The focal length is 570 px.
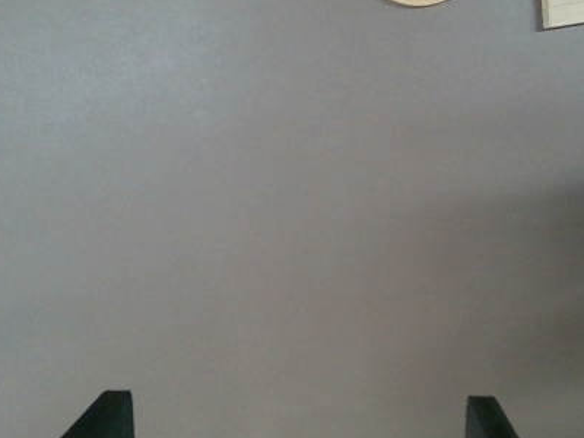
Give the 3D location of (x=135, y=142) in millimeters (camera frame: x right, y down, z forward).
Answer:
(-169, -83, 628)

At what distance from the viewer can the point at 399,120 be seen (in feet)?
1.991

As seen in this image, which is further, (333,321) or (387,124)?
(333,321)

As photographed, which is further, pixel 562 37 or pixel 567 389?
pixel 567 389

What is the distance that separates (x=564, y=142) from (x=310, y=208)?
0.291 metres

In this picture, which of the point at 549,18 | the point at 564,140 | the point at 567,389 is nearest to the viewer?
the point at 549,18

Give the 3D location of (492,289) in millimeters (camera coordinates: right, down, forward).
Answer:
(234, 83, 645)

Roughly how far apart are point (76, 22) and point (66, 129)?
11.2 centimetres

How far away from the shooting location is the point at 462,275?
25.33 inches

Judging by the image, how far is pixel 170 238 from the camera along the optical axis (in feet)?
2.136

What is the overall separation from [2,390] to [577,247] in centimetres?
70.3

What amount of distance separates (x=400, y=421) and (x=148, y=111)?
47.0 centimetres

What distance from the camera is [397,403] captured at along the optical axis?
0.685 metres

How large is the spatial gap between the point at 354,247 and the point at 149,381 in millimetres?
296

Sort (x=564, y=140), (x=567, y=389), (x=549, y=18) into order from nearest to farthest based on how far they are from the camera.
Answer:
(x=549, y=18) < (x=564, y=140) < (x=567, y=389)

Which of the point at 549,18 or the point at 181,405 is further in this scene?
the point at 181,405

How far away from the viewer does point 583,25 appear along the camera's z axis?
1.878 ft

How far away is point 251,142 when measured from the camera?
2.039 ft

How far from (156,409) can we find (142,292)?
0.151 metres

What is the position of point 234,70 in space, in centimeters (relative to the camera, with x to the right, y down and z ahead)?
(-6.0, -15.7, 60.5)

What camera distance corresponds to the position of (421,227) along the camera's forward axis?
0.633 metres

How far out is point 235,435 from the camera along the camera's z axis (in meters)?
0.706

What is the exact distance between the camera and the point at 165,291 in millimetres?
666
